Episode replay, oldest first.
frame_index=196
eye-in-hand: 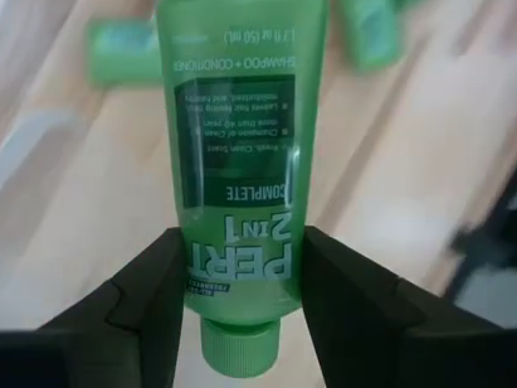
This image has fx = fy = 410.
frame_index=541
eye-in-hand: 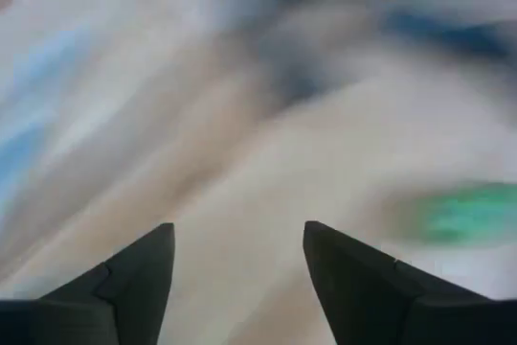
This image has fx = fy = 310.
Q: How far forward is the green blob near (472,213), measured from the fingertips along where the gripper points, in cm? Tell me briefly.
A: Around 15.9 centimetres to go.
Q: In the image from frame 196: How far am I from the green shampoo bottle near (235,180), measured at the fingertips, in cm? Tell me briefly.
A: Close to 2.9 centimetres.
